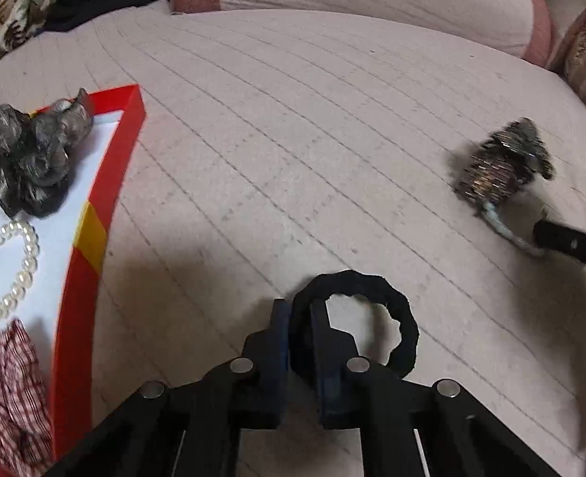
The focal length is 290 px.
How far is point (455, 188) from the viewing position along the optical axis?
0.175m

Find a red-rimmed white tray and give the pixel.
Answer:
(113,181)

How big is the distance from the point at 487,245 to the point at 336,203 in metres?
0.101

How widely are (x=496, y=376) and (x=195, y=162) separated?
8.43 inches

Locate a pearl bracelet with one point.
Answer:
(4, 272)

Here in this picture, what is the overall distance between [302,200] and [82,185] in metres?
0.144

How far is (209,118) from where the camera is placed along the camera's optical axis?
19.3 centimetres

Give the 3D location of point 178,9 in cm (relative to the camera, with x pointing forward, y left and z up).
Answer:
(36.3, 20.6, 40.0)

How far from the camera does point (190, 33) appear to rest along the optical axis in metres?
0.283

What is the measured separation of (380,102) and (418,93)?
5.2cm

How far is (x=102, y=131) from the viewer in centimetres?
17.8

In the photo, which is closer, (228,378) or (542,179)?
(228,378)

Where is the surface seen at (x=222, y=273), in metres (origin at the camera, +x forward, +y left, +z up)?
(0.136, 0.034, -0.017)

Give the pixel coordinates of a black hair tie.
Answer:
(402, 323)

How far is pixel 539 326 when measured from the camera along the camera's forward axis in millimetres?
125

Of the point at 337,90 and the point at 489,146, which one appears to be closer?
the point at 489,146

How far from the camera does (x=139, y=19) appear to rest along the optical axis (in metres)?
0.329

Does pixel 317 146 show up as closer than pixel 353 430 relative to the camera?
No

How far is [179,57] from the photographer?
0.246m

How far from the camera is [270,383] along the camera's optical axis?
0.077 m
